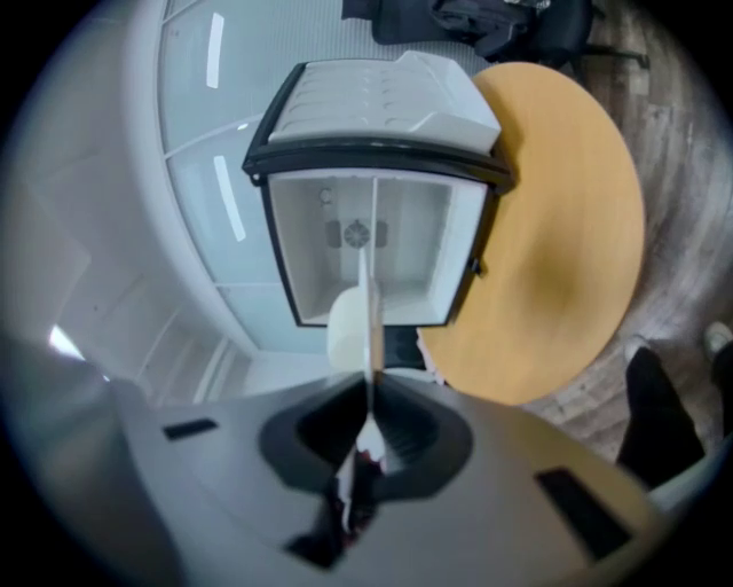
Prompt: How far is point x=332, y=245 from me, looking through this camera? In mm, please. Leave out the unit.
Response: 550

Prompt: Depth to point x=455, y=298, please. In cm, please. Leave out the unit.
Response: 42.1

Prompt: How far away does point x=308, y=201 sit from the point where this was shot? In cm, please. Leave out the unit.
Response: 44.3

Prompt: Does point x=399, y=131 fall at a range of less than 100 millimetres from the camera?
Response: nope

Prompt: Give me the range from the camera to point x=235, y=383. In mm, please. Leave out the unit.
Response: 1760

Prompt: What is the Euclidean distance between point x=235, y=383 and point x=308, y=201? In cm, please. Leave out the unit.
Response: 253.2

